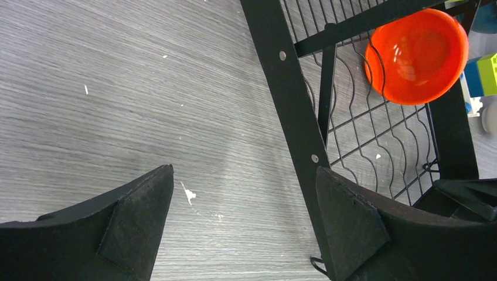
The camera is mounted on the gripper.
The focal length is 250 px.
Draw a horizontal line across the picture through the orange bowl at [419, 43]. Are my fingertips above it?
no
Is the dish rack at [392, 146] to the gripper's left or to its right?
right
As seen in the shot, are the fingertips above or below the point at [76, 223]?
above
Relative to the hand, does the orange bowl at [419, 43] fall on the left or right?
right
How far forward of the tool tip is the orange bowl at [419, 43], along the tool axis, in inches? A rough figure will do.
8 in
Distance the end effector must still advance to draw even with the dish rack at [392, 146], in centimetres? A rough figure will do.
16 cm
